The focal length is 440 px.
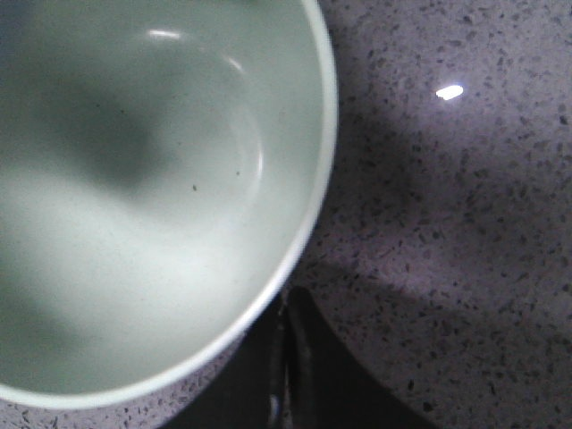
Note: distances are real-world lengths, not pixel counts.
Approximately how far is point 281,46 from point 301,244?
0.197 ft

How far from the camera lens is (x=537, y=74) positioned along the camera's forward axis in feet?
0.46

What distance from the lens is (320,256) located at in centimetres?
14.6

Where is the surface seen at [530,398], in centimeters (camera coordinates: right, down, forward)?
(7.1, 5.6, 12.8)

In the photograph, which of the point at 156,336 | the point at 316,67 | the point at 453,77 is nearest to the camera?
the point at 316,67

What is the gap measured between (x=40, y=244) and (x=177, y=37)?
0.08 metres

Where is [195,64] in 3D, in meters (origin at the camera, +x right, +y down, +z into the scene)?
(-0.031, -0.048, 0.154)

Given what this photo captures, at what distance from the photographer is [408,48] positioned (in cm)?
14.9

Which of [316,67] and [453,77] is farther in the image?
[453,77]

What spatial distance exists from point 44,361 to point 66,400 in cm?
2.0

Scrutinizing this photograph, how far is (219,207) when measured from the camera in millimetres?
151

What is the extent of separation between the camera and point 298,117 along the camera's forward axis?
125 millimetres

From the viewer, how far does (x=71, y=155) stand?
15.9 cm

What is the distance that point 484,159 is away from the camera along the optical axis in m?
0.14

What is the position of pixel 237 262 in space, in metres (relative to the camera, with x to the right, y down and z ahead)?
(-0.015, 0.018, 0.140)

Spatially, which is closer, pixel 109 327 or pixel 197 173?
pixel 109 327

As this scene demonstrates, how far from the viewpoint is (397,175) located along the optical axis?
5.67 inches

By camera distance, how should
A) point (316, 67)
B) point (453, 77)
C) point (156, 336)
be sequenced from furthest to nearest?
point (453, 77)
point (156, 336)
point (316, 67)

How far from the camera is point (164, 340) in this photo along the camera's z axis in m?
0.12

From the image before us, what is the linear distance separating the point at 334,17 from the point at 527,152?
7.8 cm

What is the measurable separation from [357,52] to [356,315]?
0.291 ft

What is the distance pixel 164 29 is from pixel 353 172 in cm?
8.1
